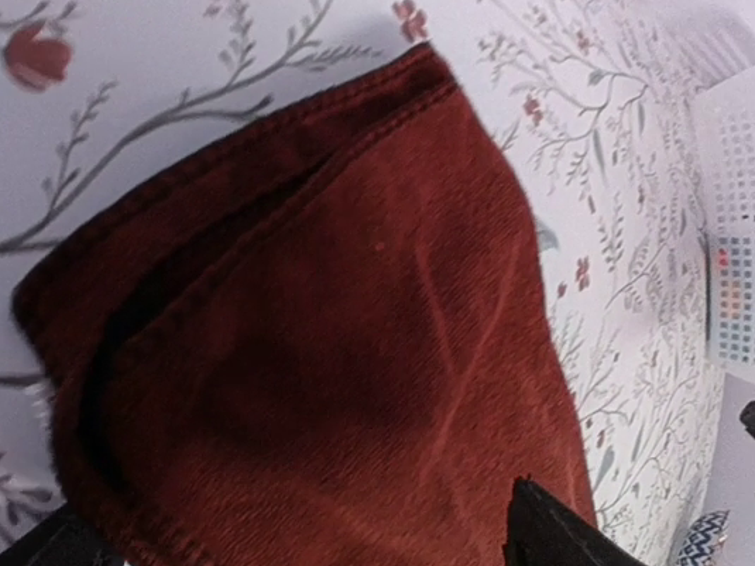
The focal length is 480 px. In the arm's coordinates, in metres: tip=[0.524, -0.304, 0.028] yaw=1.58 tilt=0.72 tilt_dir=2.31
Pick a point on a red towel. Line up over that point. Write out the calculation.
Red towel: pixel (292, 340)
Going straight down, the gripper lands at: (275, 486)
Error right in the picture: about 0.006 m
Error up in the picture: about 0.035 m
Picture right, in the arm's axes = (cos(yaw), sin(yaw)) = (cos(1.58), sin(1.58)) = (-0.009, 1.000)
Picture up, in the arm's axes = (-sin(yaw), cos(yaw)) = (-1.000, -0.009)
Move = error right * picture right + error up * picture up = 0.006 * (-0.009, 1.000) + 0.035 * (-1.000, -0.009) = (-0.035, 0.006) m
Goal = tip + move = (0.524, -0.304) + (-0.035, 0.006) = (0.489, -0.298) m
Distance to move = sqrt((-0.035)^2 + 0.006^2) = 0.036 m
Lined up already (within 0.02 m)? 0.036 >= 0.02, so no
